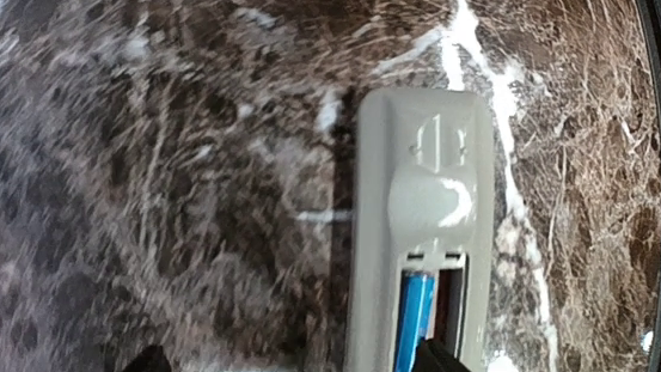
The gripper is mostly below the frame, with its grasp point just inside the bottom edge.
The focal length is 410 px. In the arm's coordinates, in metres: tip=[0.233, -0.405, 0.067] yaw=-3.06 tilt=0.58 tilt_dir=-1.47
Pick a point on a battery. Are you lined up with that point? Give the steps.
Battery: pixel (417, 284)
Spot straight below the gripper: (295, 318)
Error right in the image ≈ 0.039 m
Error up in the image ≈ 0.014 m
Image right, in the arm's axes = (cos(yaw), sin(yaw)) = (cos(-3.06), sin(-3.06)) = (-0.997, -0.082)
Image up, in the arm's axes = (-sin(yaw), cos(yaw)) = (0.082, -0.997)
Move = error right * image right + error up * image up = 0.039 * (-0.997, -0.082) + 0.014 * (0.082, -0.997) = (-0.038, -0.017) m
New position = tip + move = (0.233, -0.405) + (-0.038, -0.017) = (0.195, -0.422) m
Distance to move = sqrt((-0.038)^2 + (-0.017)^2) = 0.042 m
Lined up (within 0.02 m)? 0.042 >= 0.02, so no
